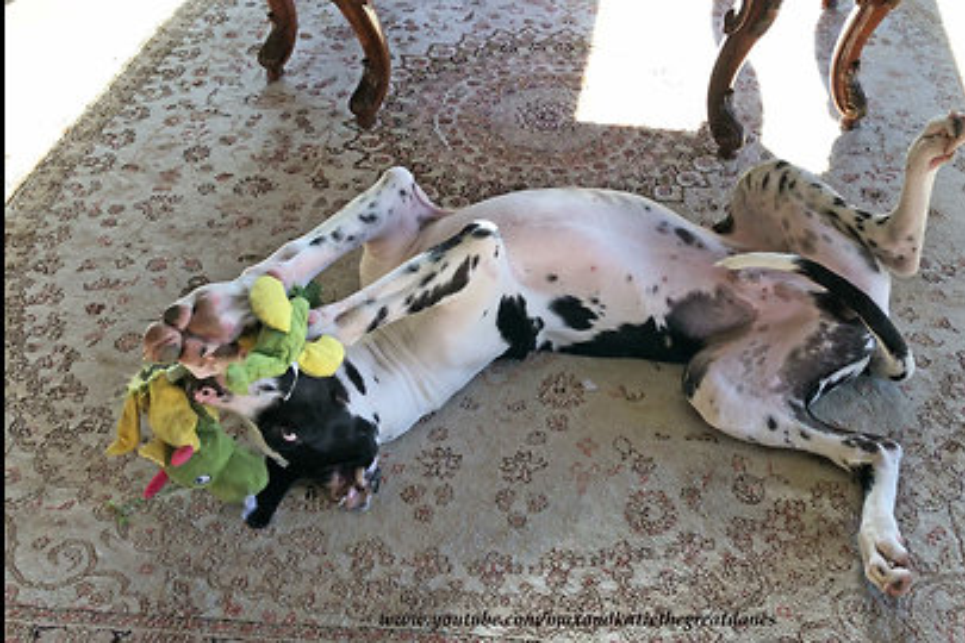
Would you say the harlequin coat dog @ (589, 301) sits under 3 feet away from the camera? no
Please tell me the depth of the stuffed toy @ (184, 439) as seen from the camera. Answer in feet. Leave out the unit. 6.2
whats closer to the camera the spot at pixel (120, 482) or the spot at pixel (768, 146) spot at pixel (120, 482)
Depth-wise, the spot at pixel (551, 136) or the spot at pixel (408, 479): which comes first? spot at pixel (408, 479)
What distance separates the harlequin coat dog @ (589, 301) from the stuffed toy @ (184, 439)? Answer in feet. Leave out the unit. 2.2
